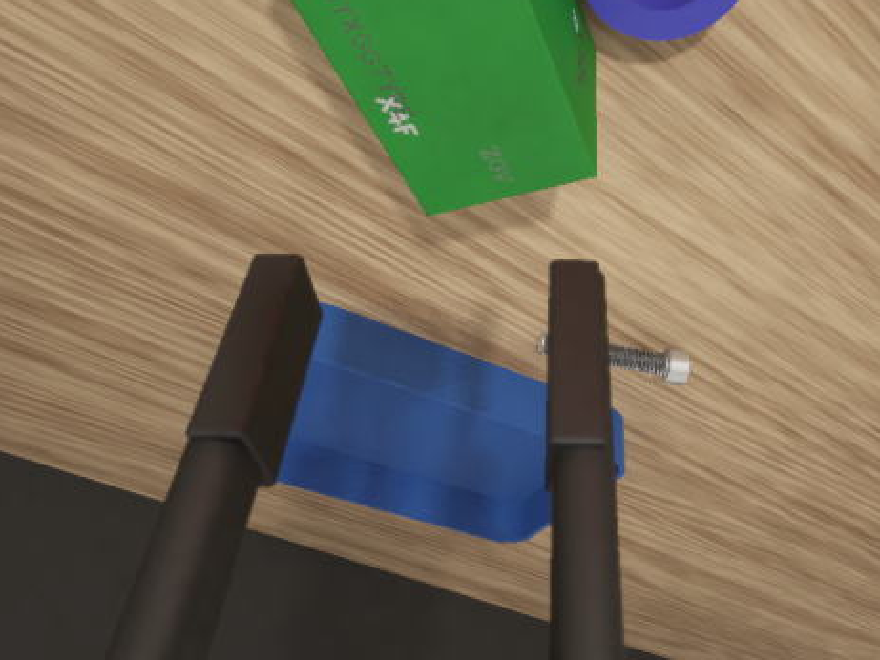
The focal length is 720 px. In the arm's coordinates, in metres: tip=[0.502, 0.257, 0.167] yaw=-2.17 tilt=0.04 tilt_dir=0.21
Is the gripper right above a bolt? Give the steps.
Bolt: pixel (649, 361)
Spot straight below the gripper: (483, 38)
Error right in the image ≈ 0.071 m
Error up in the image ≈ -0.217 m
Image right, in the arm's axes = (cos(yaw), sin(yaw)) = (cos(-2.17), sin(-2.17)) = (-0.564, -0.826)
Image up, in the arm's axes = (-sin(yaw), cos(yaw)) = (0.826, -0.564)
Move = error right · image right + error up · image up = 0.071 · (-0.564, -0.826) + (-0.217) · (0.826, -0.564) = (-0.219, 0.064) m
Target = tip + move = (0.502, 0.257) + (-0.219, 0.064) = (0.283, 0.321) m
Length of the move = √((-0.219)² + 0.064²) = 0.228 m
Lined up (within 0.02 m)? 0.228 ≥ 0.02, so no
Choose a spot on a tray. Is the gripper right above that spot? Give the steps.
Tray: pixel (422, 435)
Spot straight below the gripper: (483, 38)
Error right in the image ≈ -0.060 m
Error up in the image ≈ -0.321 m
Image right, in the arm's axes = (cos(yaw), sin(yaw)) = (cos(-2.17), sin(-2.17)) = (-0.564, -0.826)
Image up, in the arm's axes = (-sin(yaw), cos(yaw)) = (0.826, -0.564)
Move = error right · image right + error up · image up = -0.060 · (-0.564, -0.826) + (-0.321) · (0.826, -0.564) = (-0.231, 0.231) m
Target = tip + move = (0.502, 0.257) + (-0.231, 0.231) = (0.271, 0.488) m
Length of the move = √((-0.231)² + 0.231²) = 0.327 m
Lined up (within 0.02 m)? 0.327 ≥ 0.02, so no
